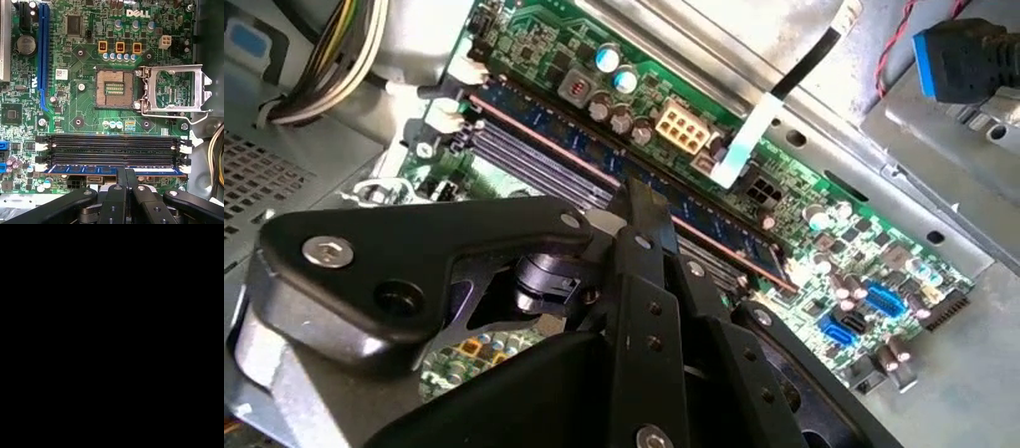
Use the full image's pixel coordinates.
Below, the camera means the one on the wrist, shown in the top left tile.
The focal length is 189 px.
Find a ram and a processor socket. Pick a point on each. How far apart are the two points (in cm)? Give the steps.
Ram: at (79, 168), depth ≈ 19.0 cm
Processor socket: at (114, 91), depth ≈ 20.5 cm
Offset across the image ≈ 8.8 cm
Depth offset = 20.5 - 19.0 = 1.5 cm
Total distance = √(offset across the image² + depth offset²) = √(8.8² + 1.5²) = 8.9 cm
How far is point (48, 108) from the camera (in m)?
0.20
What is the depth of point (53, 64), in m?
0.20
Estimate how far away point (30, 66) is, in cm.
20.0
